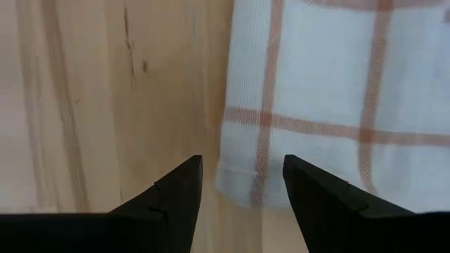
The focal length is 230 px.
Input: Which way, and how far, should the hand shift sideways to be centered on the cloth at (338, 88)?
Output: Maybe 5.2 centimetres to the right.
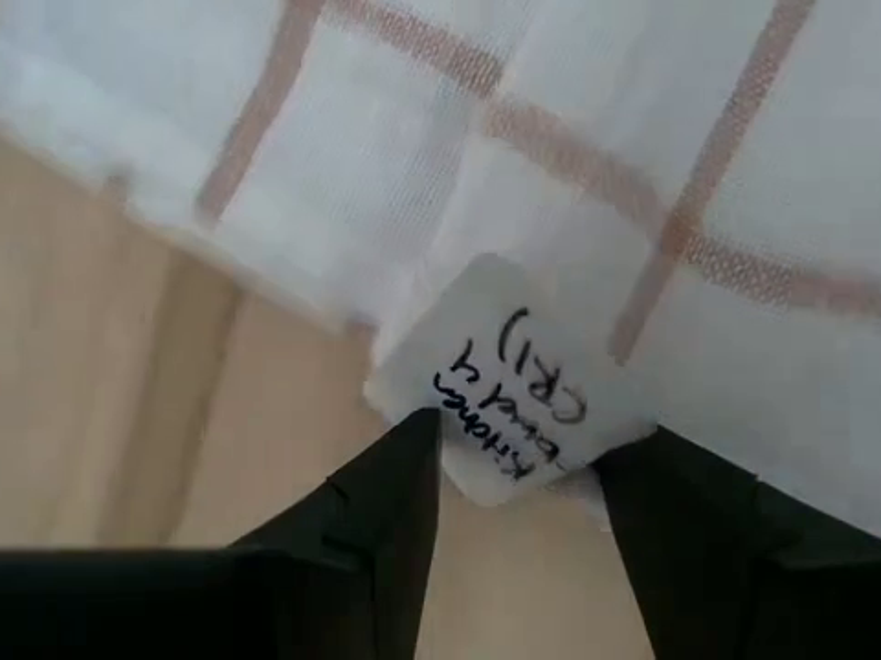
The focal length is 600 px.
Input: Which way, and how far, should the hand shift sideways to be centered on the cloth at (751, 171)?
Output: Maybe 4.2 centimetres to the right.
